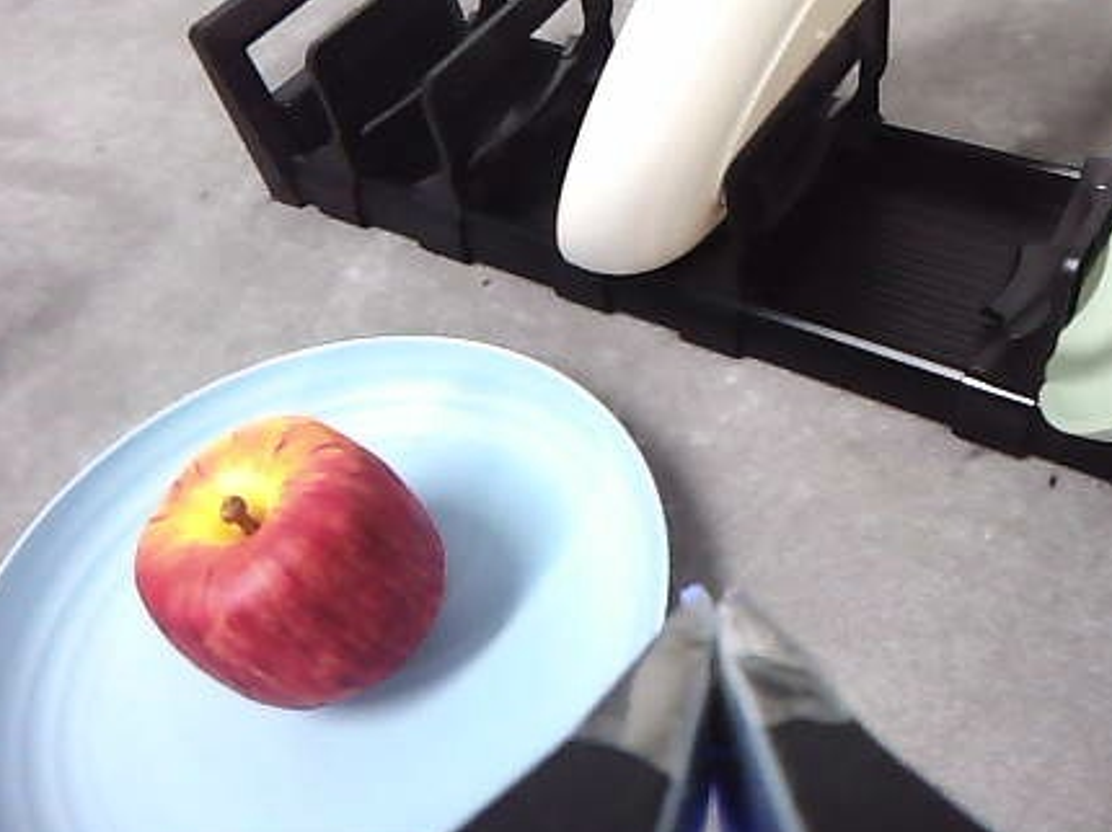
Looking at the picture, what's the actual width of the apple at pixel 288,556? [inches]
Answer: roughly 2.9 inches
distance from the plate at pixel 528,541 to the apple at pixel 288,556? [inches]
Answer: roughly 3.5 inches
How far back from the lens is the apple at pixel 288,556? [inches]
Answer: roughly 11.0 inches
